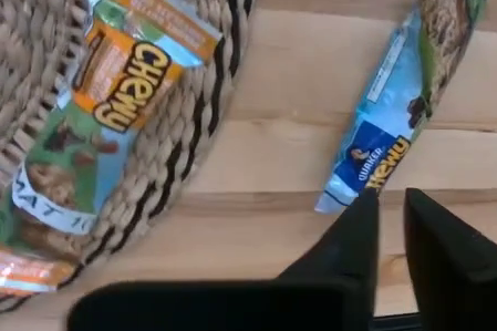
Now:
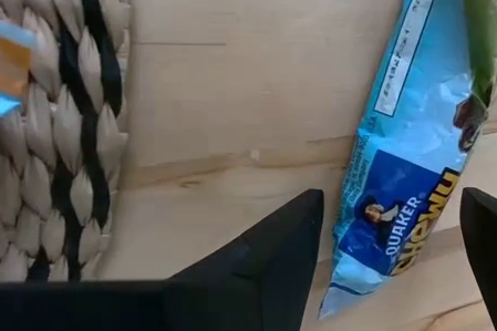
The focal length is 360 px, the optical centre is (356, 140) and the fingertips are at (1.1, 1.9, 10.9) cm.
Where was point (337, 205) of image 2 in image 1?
[336, 152]
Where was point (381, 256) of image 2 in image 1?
[356, 180]
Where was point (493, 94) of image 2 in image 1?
[432, 98]
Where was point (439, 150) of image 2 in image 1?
[398, 124]
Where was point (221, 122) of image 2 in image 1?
[280, 91]
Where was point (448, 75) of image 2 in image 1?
[409, 84]
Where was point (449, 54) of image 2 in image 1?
[410, 72]
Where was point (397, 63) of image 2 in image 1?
[382, 73]
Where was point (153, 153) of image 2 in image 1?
[243, 101]
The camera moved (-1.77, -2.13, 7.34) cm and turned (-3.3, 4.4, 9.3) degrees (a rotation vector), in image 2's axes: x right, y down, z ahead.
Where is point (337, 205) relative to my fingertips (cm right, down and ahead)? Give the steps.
Match in image 1: (336, 152)
Lens distortion: small
Corrected for the turn = (336, 152) rotated by (3.3, -4.4, -9.3) degrees = (309, 137)
Shift in y = 137 - 205 = -68 px
Pixels from centre = 137 - 140 = -3 px
Depth = (focal length * move down - pixels from centre * move ahead) / shift = (360 * (-2.13) - (-3) * 7.34) / (-68) = (-766.8 - (-22.02)) / (-68) = -744.78 / (-68) = 11.0 cm
Right of the camera = (x - centre x) * depth / focal length = (337 - 356) * 11.0 / 360 = -0.6 cm
Down from the camera = (y - centre y) * depth / focal length = (205 - 140) * 11.0 / 360 = 2.0 cm
Offset = (right, down, depth) - fingertips = (-0.6, 2.0, 11.0) - (1.1, 1.9, 10.9) = (-1.7, 0.1, 0.1) cm
Between the fingers? yes
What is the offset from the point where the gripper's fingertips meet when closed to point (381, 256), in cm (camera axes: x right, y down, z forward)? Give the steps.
Match in image 1: (356, 180)
Lens distortion: small
Corrected for the turn = (356, 180) rotated by (3.3, -4.4, -9.3) degrees = (333, 161)
Shift in y = 161 - 256 = -95 px
Pixels from centre = 161 - 140 = 21 px
Depth = (focal length * move down - pixels from centre * move ahead) / shift = (360 * (-2.13) - 21 * 7.34) / (-95) = (-766.8 - 154.14) / (-95) = -920.94 / (-95) = 9.7 cm
Right of the camera = (x - centre x) * depth / focal length = (381 - 356) * 9.7 / 360 = 0.7 cm
Down from the camera = (y - centre y) * depth / focal length = (256 - 140) * 9.7 / 360 = 3.1 cm
Offset = (right, down, depth) - fingertips = (0.7, 3.1, 9.7) - (1.1, 1.9, 10.9) = (-0.4, 1.2, -1.2) cm
Between the fingers? yes
